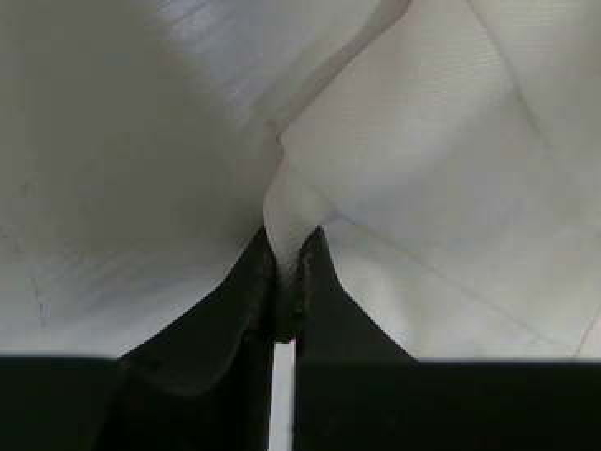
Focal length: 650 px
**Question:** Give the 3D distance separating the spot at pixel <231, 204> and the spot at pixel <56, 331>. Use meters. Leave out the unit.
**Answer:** 0.05

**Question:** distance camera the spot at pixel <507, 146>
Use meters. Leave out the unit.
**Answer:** 0.16

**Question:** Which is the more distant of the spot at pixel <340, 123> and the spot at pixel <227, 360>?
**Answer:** spot at pixel <340, 123>

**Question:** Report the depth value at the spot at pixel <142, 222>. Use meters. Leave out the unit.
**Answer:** 0.13

